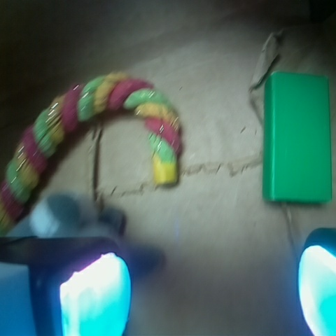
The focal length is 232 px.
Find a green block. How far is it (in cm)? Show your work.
Pixel: (297, 137)
Edge pixels: (297, 73), (297, 202)
Apparent span = 202 - 73 = 129 px
Real span: about 6.2 cm
Depth = focal length * real span / apparent span = 232 * 6.2 / 129 = 11.2 cm
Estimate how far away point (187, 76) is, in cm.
13.6
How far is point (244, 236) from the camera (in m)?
0.121
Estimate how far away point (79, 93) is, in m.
0.119
